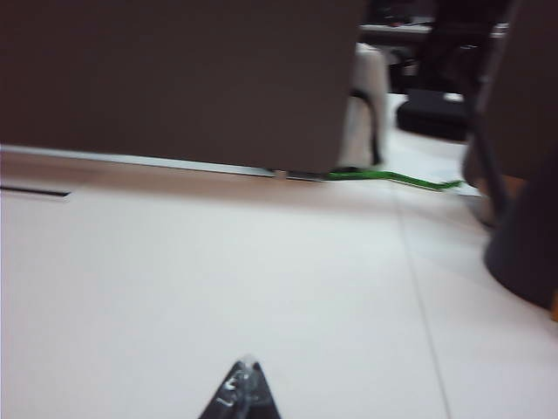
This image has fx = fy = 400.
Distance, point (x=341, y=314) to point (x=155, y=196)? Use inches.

14.5 in

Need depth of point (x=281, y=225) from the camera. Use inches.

23.1 in

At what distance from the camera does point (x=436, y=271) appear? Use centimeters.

51.2 cm

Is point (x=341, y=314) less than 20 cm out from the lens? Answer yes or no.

No

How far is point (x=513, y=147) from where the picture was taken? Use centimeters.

62.5 cm

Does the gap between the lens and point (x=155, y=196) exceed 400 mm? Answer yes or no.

Yes

